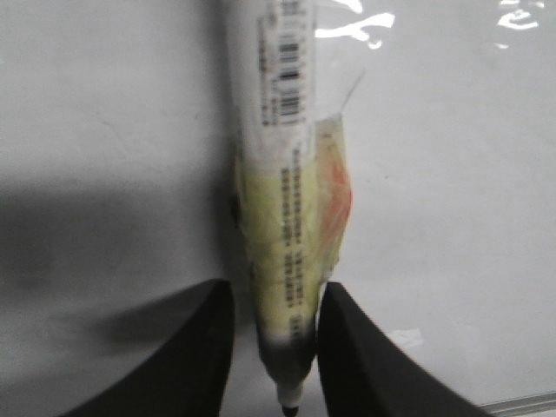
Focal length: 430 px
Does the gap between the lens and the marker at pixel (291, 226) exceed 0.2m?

Nope

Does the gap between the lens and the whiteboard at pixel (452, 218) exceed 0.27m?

Nope

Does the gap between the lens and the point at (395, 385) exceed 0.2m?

Nope

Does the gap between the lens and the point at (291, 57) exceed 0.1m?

Nope

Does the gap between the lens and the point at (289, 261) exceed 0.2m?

Nope

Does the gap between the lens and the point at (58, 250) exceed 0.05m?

Yep

